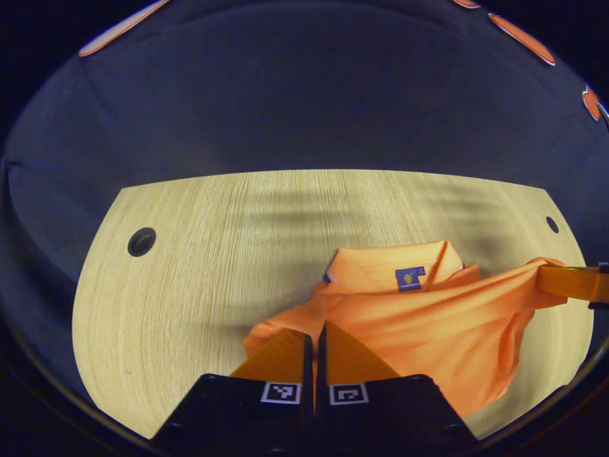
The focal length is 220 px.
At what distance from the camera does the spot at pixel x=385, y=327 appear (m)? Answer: About 0.183 m from the camera.
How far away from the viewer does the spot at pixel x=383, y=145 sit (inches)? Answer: Approximately 12.1 in.
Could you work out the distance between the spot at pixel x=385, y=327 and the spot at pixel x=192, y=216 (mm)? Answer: Best guess: 320 mm.
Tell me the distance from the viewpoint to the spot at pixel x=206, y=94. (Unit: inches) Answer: It's about 8.4 in away.
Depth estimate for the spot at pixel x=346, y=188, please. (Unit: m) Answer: The depth is 0.342 m.
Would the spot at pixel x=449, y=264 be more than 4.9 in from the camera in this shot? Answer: Yes.
